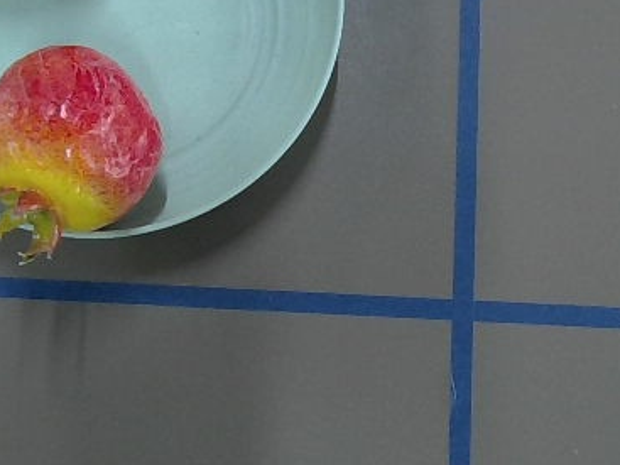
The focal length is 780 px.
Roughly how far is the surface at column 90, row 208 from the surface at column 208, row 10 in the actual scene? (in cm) 13 centimeters
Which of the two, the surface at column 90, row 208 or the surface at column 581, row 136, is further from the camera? The surface at column 581, row 136
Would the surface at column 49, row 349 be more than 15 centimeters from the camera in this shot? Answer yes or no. Yes
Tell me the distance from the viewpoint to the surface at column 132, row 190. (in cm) 33 centimeters
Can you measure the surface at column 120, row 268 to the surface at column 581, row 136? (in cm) 24 centimeters
